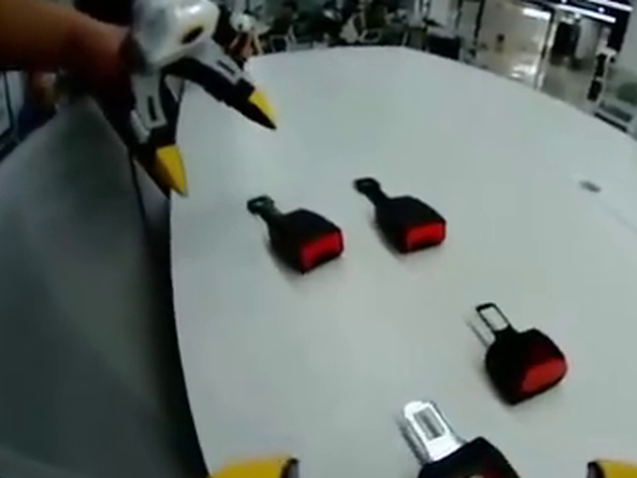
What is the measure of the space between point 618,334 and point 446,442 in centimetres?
20.3

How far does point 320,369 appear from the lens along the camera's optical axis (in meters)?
0.249

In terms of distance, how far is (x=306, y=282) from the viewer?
32.4cm

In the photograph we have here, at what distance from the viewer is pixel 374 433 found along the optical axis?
20.6 centimetres

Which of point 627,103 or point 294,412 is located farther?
point 627,103

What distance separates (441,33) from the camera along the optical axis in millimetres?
4535

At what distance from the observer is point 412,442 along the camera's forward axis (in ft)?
0.645

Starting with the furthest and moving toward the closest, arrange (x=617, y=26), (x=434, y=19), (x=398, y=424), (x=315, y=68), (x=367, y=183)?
(x=434, y=19)
(x=617, y=26)
(x=315, y=68)
(x=367, y=183)
(x=398, y=424)

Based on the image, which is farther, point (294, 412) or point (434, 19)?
point (434, 19)

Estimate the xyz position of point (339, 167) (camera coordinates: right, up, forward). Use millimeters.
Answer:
(26, 99, 508)

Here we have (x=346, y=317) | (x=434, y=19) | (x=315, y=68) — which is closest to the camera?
(x=346, y=317)

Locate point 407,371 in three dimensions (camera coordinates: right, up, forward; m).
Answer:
(0.060, -0.092, 0.241)

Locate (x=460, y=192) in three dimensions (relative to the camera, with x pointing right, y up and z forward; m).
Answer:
(0.178, 0.064, 0.444)

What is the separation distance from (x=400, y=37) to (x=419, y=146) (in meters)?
5.147

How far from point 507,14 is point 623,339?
17.978ft

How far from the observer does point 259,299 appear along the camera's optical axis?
1.023 feet

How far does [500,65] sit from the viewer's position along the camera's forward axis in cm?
433.7

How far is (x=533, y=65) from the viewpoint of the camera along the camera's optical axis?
410.9 cm

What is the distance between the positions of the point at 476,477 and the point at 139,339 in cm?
28.2

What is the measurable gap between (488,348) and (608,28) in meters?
5.483

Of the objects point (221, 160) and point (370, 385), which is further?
point (221, 160)

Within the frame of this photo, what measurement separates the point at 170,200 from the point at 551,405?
1.606 feet

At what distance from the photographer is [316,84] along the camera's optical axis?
973mm
